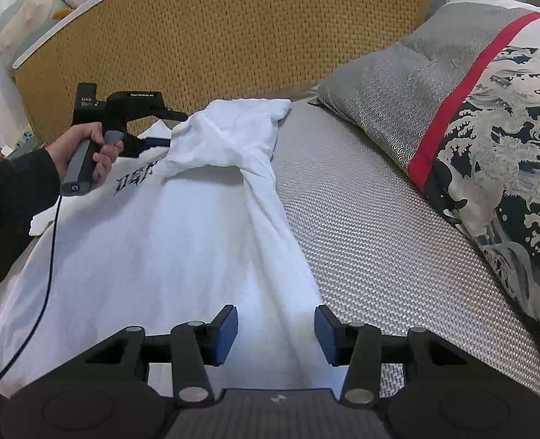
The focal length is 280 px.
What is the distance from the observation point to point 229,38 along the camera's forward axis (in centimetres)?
56.2

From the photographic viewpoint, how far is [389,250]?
23.1 centimetres

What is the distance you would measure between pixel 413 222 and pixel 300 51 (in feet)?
1.749

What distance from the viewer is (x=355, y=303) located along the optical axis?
7.94 inches

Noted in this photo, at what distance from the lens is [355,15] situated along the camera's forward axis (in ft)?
1.778

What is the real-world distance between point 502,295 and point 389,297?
0.107 metres

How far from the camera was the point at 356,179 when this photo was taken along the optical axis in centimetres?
31.6

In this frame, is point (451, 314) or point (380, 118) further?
point (380, 118)

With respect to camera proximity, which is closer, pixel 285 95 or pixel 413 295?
pixel 413 295

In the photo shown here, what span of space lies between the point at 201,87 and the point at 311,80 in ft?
0.866

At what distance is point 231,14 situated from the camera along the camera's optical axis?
20.85 inches

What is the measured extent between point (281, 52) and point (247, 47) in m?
0.082

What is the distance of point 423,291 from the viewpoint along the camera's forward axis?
0.642ft

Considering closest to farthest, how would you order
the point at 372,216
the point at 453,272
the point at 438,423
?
1. the point at 438,423
2. the point at 453,272
3. the point at 372,216

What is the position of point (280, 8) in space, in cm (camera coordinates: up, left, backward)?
(50.8, -1.9, -53.0)

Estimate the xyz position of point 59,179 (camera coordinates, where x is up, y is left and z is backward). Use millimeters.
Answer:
(58, 269, -284)

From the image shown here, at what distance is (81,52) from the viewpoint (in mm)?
513

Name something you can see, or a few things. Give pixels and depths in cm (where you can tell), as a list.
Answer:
- grey woven mat (370, 244): 24.0 cm
- tan woven headboard (219, 48): 57.2 cm
- grey pillow (407, 93)
- white T-shirt (170, 251)
